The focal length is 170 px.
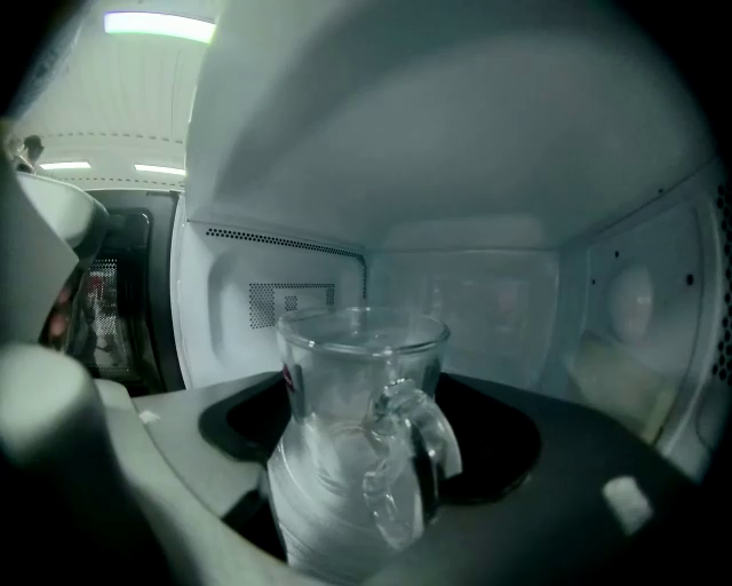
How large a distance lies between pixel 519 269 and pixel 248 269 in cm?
30.0

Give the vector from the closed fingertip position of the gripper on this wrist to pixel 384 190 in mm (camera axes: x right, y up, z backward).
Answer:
(23, 131, -17)

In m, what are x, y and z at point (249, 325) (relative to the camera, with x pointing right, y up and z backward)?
(-0.136, -0.042, -0.180)

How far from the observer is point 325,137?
0.228ft

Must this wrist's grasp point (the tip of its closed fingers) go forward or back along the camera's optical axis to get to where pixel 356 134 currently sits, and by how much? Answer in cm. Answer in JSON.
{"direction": "back", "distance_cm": 3.8}

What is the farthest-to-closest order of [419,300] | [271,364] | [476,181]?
[419,300] → [271,364] → [476,181]

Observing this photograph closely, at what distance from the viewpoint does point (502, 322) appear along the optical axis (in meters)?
0.170

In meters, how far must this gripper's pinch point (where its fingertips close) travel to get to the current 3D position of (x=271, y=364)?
0.157

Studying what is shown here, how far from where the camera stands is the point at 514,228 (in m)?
0.146

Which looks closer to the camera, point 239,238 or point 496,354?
point 239,238

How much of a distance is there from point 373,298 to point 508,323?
0.203 metres

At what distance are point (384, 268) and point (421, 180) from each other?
176mm

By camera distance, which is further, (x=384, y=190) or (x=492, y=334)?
(x=492, y=334)

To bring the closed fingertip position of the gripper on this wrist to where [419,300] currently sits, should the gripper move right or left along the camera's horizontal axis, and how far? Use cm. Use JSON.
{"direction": "right", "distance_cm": 8.6}

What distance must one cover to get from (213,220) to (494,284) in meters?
0.293

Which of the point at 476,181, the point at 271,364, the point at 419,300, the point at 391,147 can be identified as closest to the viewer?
the point at 391,147

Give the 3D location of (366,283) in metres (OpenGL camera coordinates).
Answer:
(0.004, 0.012, -0.302)

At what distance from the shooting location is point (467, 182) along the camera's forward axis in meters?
0.104

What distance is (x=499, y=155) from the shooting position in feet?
0.226

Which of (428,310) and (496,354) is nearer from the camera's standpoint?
(496,354)

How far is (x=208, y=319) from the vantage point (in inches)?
4.89

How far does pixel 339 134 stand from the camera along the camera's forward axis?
2.67 inches

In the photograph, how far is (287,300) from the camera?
21.8 cm

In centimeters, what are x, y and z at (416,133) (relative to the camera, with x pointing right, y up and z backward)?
(2.6, 7.8, -6.6)

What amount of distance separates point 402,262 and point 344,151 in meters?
0.193

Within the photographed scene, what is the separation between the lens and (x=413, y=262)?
0.806ft

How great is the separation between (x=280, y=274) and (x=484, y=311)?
253 millimetres
